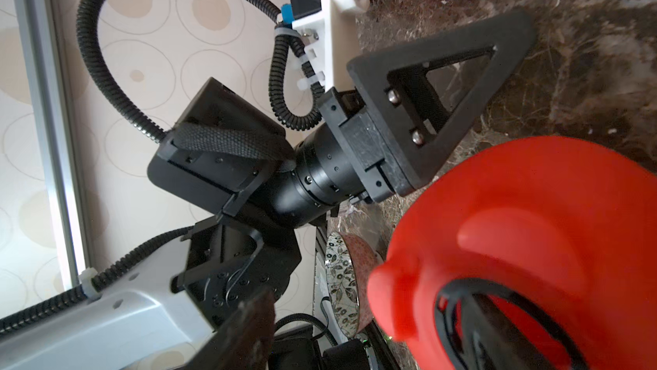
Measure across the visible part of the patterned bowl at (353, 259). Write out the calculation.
Actual size ≈ 12.1 cm
Edges: (342, 332), (356, 235)
Size in pixels = √((356 − 342)² + (332 − 235)²) = 98 px
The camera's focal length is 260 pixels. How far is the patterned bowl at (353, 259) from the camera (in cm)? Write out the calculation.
Depth = focal length × actual size / size in pixels = 260 × 12.1 / 98 = 32.1 cm
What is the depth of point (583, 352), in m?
0.068
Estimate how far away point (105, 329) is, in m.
0.167
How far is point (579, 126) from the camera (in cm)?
14.6
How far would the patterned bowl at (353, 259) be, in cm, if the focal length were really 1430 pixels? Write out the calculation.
Depth = focal length × actual size / size in pixels = 1430 × 12.1 / 98 = 176.6 cm
